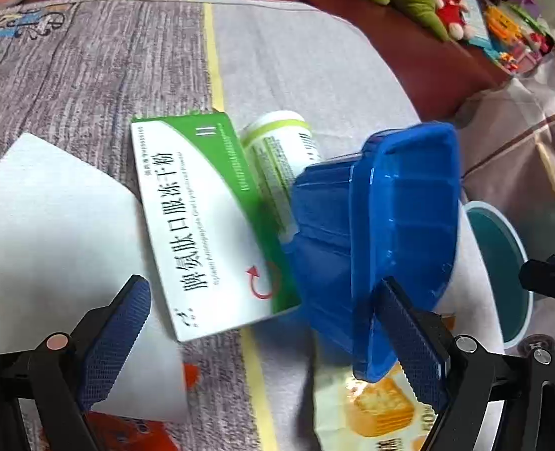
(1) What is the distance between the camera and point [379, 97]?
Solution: 32.2 cm
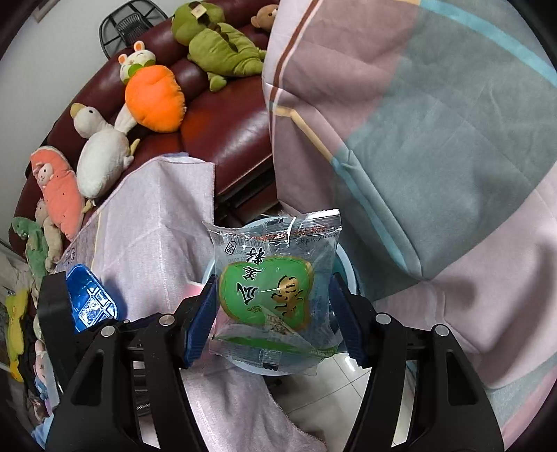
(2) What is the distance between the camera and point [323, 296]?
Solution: 10.4 cm
